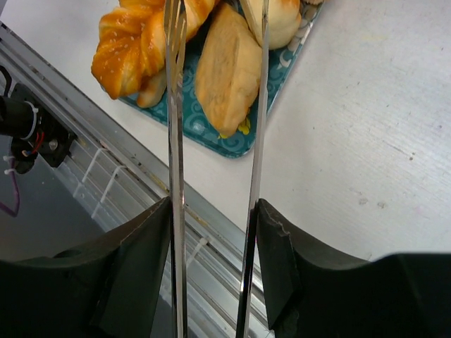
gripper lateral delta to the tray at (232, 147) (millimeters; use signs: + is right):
13
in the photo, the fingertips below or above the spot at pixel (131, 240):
above
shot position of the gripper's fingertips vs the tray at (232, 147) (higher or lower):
lower
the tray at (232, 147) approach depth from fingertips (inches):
5.5
